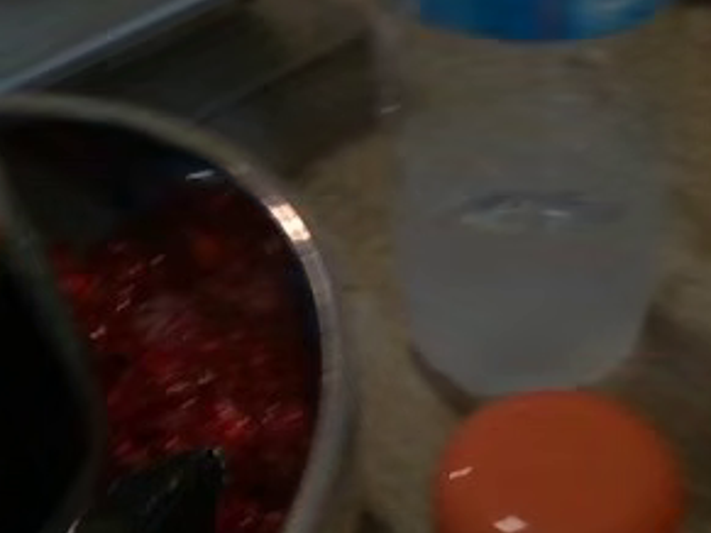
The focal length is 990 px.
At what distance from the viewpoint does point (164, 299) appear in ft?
0.79

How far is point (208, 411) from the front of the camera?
0.22 m

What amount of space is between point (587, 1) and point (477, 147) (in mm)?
44

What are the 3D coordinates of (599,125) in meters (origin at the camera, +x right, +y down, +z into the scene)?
(0.054, -0.031, 0.218)

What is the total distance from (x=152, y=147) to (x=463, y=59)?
7.5cm

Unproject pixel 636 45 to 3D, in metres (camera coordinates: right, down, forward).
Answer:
(0.059, -0.046, 0.206)

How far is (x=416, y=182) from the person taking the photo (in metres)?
0.24

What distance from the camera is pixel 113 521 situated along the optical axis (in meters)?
0.08

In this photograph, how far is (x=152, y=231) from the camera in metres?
0.24

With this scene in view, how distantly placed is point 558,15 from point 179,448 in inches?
4.65

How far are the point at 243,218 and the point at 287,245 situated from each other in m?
0.02

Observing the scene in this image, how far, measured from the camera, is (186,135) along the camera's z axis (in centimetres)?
22.9

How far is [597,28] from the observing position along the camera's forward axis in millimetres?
197

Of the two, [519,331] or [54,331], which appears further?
[519,331]

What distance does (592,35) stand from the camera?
198mm

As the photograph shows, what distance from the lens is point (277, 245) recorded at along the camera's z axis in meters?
0.21

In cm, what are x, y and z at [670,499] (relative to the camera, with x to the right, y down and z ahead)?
(3.6, 2.7, 11.0)

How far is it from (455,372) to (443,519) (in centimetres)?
15.9

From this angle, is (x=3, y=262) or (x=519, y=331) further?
(x=519, y=331)

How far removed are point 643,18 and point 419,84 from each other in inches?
1.99
